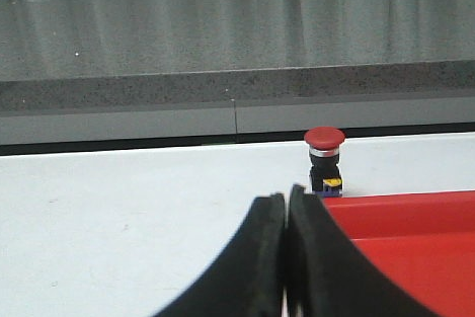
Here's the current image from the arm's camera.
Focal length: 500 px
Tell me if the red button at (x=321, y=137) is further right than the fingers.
Yes

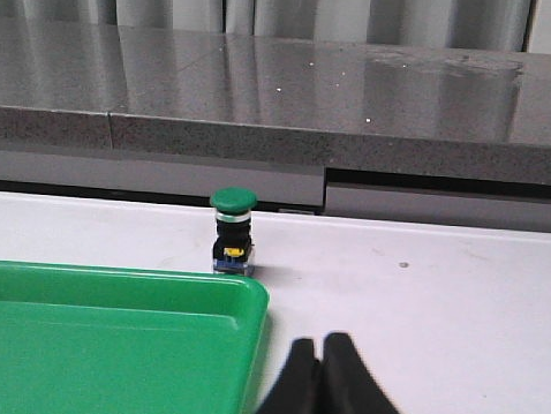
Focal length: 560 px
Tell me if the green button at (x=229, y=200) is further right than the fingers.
No

